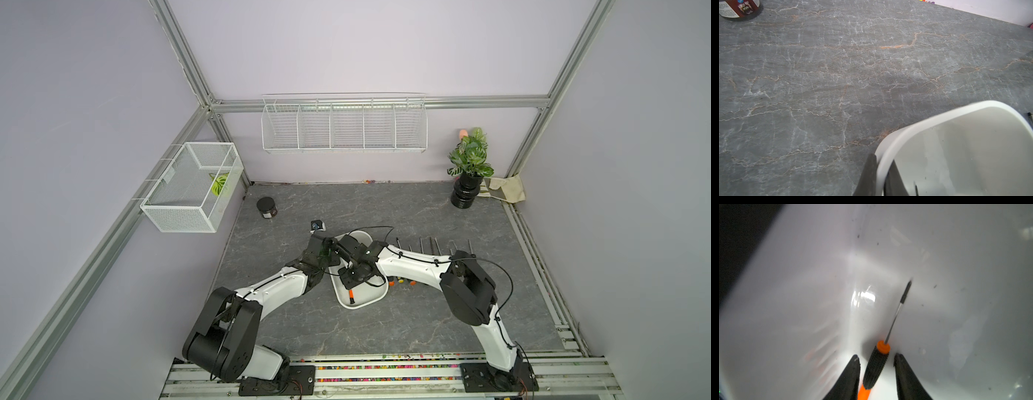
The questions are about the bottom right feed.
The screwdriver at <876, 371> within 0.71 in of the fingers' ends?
yes
